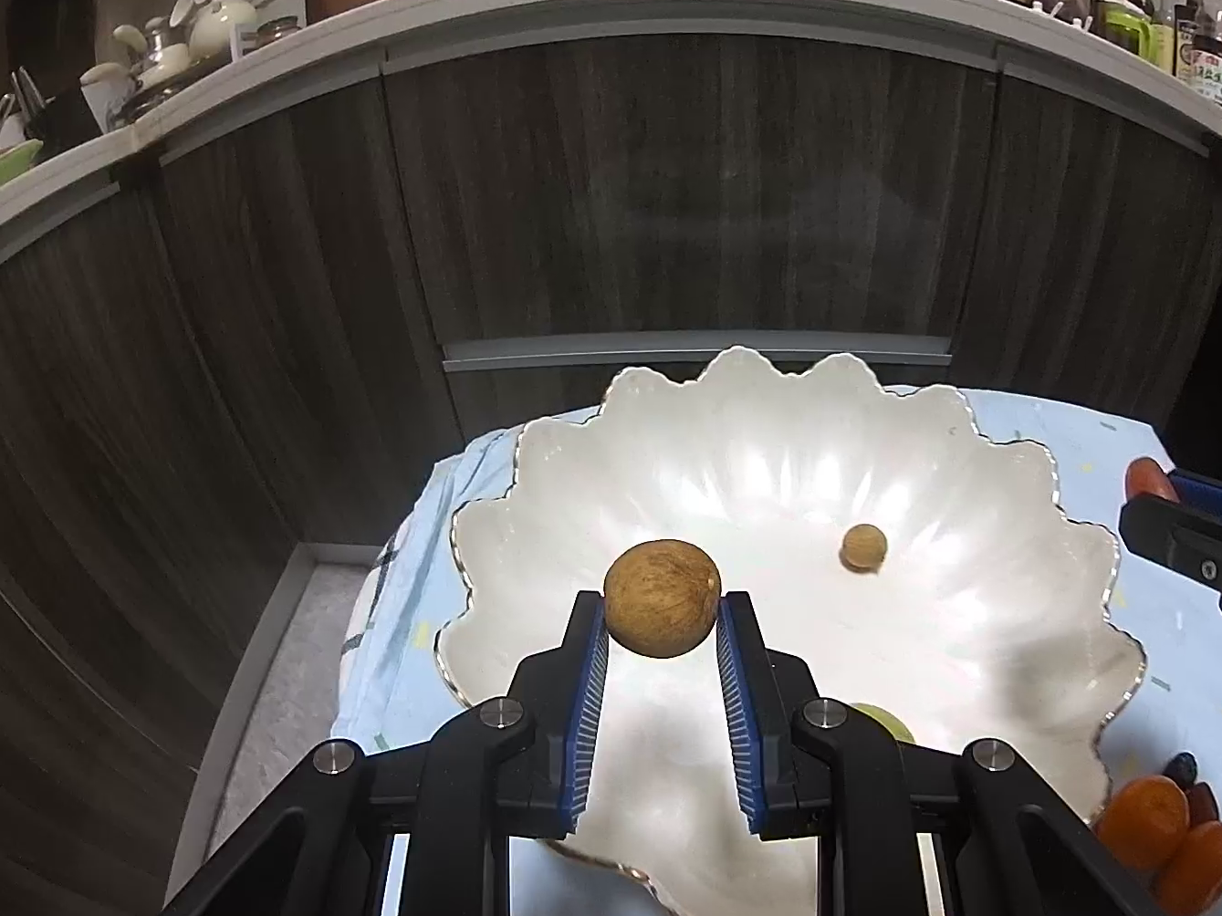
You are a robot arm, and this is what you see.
camera to the small brown round fruit seen at (660, 588) distance pls -> Roughly 11.2 cm.
Could you tell me the width of the small brown round fruit seen at (660, 588)? -> Roughly 2.4 cm.
